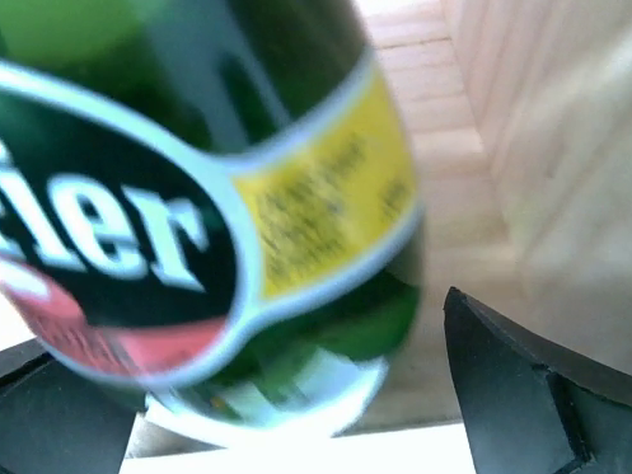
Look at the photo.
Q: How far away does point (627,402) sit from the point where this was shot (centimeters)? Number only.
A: 6.8
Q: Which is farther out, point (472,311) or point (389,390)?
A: point (389,390)
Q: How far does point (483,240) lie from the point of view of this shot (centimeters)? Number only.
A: 16.7
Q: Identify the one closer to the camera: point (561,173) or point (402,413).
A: point (561,173)
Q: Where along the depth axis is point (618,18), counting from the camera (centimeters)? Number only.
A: 9.2
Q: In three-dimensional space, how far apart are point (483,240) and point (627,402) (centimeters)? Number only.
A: 10.2
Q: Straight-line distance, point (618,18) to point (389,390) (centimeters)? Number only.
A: 11.1
